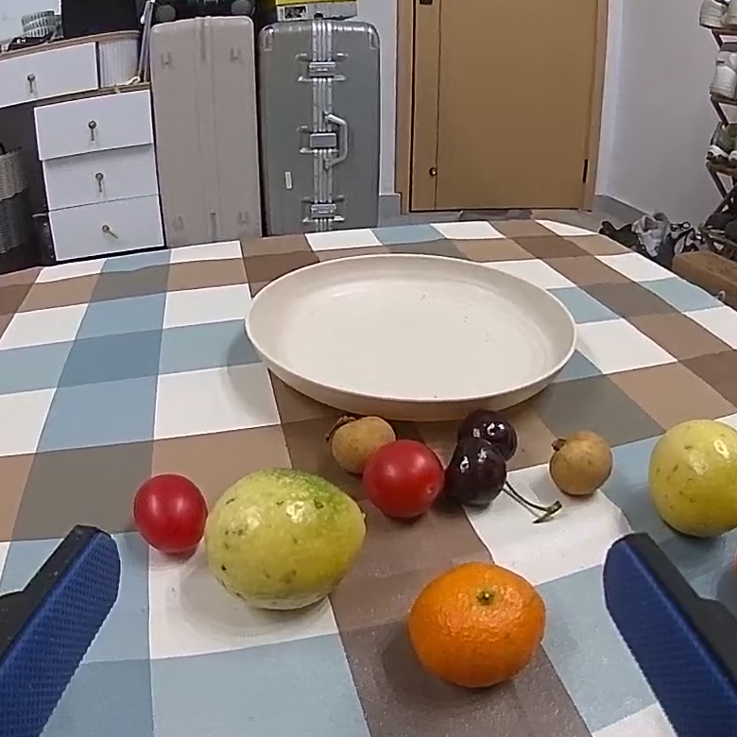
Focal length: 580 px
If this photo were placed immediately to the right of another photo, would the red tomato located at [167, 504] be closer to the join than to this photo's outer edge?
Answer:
yes
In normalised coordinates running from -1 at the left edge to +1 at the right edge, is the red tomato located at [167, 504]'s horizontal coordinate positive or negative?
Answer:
negative
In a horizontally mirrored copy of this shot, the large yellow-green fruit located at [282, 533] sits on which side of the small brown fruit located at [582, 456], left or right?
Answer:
right
